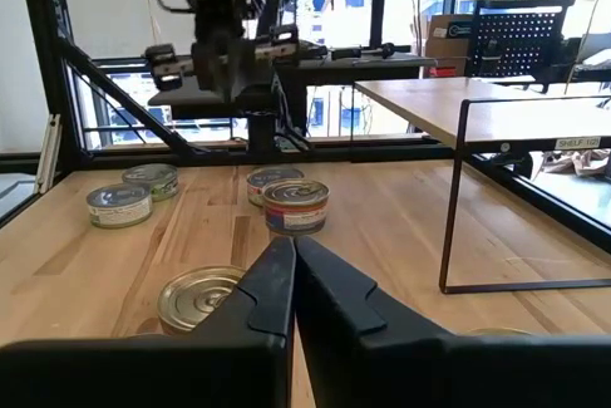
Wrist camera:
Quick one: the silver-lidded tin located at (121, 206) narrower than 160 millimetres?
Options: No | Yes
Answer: Yes
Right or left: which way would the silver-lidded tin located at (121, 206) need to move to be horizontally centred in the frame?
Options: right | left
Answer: right
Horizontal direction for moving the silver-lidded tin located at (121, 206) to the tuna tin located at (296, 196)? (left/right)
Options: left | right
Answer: right
